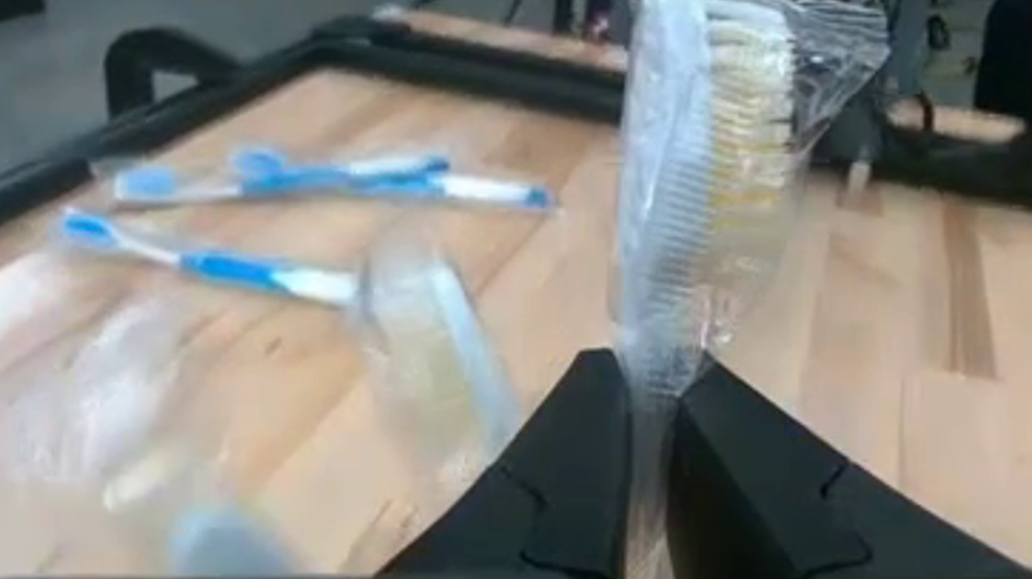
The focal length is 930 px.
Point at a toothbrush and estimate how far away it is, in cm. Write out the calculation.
Position in the image: (317, 286)
Endpoints: (59, 226), (351, 294)
Span in the image = √((351 − 59)² + (294 − 226)²) = 300 px
Real span ≈ 15.2 cm
Distance = focal length × real span ÷ span in the image = 930 × 15.2 ÷ 300 = 47.1 cm
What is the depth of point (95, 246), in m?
0.46
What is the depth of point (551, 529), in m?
0.06
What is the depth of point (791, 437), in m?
0.08
